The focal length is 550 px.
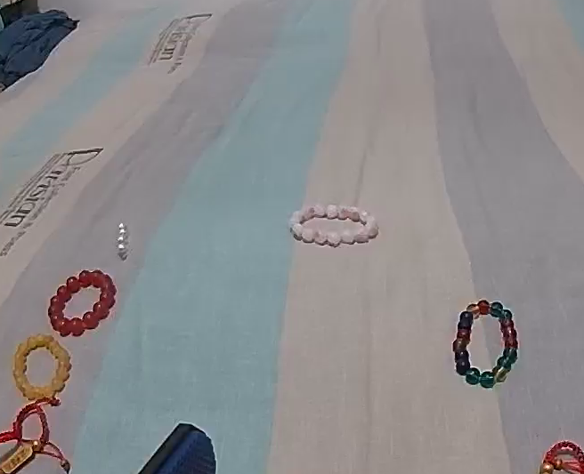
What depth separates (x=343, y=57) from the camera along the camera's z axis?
3.068ft

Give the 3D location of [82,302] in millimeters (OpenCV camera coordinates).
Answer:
(-195, 55, 477)

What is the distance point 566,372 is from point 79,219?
528 mm

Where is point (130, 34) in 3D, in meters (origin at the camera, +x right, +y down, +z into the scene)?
(-0.406, -0.474, 1.213)

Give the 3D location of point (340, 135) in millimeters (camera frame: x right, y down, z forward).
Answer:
(58, -128, 688)

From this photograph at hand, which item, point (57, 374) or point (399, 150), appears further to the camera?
point (399, 150)

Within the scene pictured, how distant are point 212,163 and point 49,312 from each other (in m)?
0.282

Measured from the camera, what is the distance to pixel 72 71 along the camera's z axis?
1130 millimetres

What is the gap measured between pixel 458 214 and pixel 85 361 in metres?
0.358

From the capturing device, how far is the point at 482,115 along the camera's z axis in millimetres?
687

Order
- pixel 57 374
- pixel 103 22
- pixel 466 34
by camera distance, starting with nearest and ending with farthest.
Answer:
pixel 57 374, pixel 466 34, pixel 103 22

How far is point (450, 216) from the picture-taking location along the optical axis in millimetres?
500

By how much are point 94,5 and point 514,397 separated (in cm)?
145.1

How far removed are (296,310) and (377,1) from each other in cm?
94.1

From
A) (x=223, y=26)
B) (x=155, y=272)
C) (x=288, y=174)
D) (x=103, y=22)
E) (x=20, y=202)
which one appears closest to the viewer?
(x=155, y=272)

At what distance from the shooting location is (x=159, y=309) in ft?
1.493

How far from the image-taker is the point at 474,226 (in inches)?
18.97

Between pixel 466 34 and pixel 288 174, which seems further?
pixel 466 34

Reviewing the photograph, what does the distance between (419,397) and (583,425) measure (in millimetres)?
109

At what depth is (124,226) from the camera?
572 mm

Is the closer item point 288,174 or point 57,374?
point 57,374

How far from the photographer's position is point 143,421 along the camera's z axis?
0.362m

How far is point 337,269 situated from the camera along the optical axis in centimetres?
45.7
